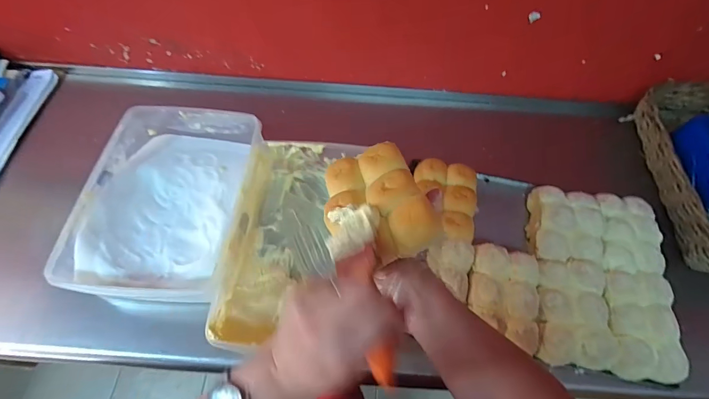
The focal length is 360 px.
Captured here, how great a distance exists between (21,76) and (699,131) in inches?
55.20

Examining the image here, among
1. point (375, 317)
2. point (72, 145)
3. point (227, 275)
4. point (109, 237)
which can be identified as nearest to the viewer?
point (375, 317)

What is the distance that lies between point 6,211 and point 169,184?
1.013 ft

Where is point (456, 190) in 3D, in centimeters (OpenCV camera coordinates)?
(18.1, -1.5, 62.2)

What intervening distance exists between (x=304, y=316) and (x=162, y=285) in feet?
1.37

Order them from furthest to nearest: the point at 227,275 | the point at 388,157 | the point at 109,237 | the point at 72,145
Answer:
1. the point at 72,145
2. the point at 109,237
3. the point at 227,275
4. the point at 388,157

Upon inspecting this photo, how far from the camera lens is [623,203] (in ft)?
2.01

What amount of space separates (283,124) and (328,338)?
76.4 centimetres

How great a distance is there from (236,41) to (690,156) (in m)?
0.94

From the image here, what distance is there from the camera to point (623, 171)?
2.481 ft

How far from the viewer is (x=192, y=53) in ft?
2.60

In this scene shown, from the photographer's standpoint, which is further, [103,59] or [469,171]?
[103,59]

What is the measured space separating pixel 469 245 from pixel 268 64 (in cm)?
57.7

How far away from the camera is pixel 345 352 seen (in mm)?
234

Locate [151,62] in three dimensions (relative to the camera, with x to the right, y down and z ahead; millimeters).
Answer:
(-444, -301, 819)

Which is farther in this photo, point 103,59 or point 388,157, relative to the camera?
point 103,59

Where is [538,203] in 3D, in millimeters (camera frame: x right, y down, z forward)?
(338, 8, 636)

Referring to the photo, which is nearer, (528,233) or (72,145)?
(528,233)

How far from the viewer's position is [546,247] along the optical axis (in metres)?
0.59

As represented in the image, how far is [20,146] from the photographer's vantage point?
75.5 centimetres

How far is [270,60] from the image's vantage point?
0.80 m

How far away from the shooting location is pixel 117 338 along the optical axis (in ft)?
2.34

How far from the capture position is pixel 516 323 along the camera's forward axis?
0.51m
